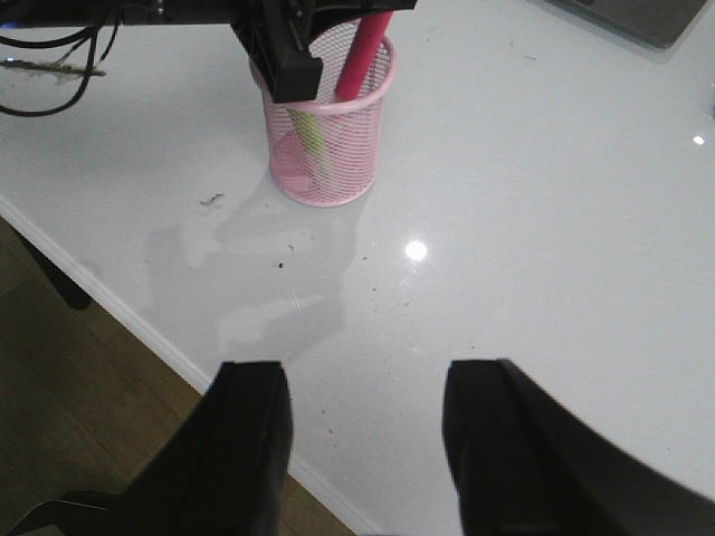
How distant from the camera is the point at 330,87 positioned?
38.2 cm

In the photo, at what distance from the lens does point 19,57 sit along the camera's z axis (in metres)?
0.470

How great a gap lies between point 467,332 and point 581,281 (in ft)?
0.301

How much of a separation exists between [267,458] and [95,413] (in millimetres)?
1167

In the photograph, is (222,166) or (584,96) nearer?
(222,166)

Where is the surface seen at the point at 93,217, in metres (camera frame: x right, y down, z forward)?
(-0.184, -0.027, 0.391)

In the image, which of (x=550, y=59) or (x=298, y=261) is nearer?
(x=298, y=261)

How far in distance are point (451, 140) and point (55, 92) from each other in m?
0.325

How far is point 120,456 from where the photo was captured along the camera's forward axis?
106.5cm

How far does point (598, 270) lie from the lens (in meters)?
0.386

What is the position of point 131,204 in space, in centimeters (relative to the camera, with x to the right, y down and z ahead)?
(-16.1, -3.6, 39.8)

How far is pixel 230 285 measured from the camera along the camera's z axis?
36.8 centimetres

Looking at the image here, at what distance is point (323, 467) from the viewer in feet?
1.024

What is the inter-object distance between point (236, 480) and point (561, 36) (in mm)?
542

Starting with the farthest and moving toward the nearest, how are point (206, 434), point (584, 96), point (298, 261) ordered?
point (584, 96)
point (298, 261)
point (206, 434)

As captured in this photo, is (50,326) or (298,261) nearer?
(298,261)

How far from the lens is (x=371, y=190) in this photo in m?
0.414

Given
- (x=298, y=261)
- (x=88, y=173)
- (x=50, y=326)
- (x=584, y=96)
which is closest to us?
(x=298, y=261)

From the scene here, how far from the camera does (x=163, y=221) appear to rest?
39.2 cm

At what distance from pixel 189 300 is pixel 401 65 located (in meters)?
0.279

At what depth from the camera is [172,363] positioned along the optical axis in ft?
1.120

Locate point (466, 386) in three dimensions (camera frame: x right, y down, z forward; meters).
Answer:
(0.020, 0.024, 0.100)

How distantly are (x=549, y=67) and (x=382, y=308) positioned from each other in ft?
0.941
